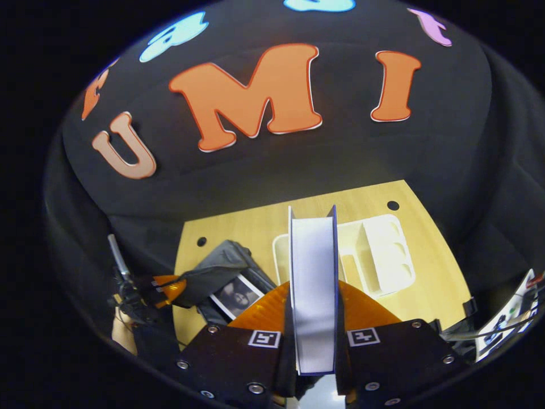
<question>Compute the norm of the vector from the surface at (240,187) to the surface at (455,194). Report lengths in centimeters. Round it. Don't use digits.</question>
<answer>one hundred six centimetres</answer>
<question>I want to know how far the surface at (418,147) is from the camera. Report lengths in centimeters. Round it. Don't use digits.</question>
<answer>fifty centimetres</answer>
<question>How far from the camera would you say the surface at (240,187) is in centimeters? Round it. Don't use digits.</question>
<answer>sixty-nine centimetres</answer>
<question>The surface at (306,217) is how far from the camera in centimeters? Round it. Don't use digits.</question>
<answer>seventy-two centimetres</answer>
<question>How far away does the surface at (428,119) sit from the point where this was shot in centimeters? Round it. Don't use digits.</question>
<answer>thirty-eight centimetres</answer>
<question>How far from the camera would you say the surface at (411,122) is in centimeters? Round it. Don't use digits.</question>
<answer>forty-one centimetres</answer>
<question>depth from camera for the surface at (416,279)
Report lengths in centimeters. Round it. Don't use digits.</question>
<answer>forty centimetres</answer>
